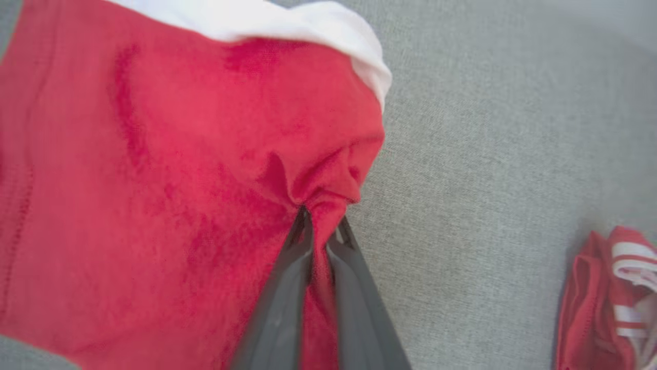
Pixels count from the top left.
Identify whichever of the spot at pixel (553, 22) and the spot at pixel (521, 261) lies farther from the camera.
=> The spot at pixel (553, 22).
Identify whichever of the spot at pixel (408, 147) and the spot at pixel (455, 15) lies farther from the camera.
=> The spot at pixel (455, 15).
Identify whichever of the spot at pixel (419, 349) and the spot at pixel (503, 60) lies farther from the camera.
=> The spot at pixel (503, 60).
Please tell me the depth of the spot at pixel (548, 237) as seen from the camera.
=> 159mm.
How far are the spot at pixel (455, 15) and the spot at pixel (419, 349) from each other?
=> 228mm.
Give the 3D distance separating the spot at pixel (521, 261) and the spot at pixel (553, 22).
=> 201mm.
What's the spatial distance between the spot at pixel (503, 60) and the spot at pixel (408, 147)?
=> 105mm.
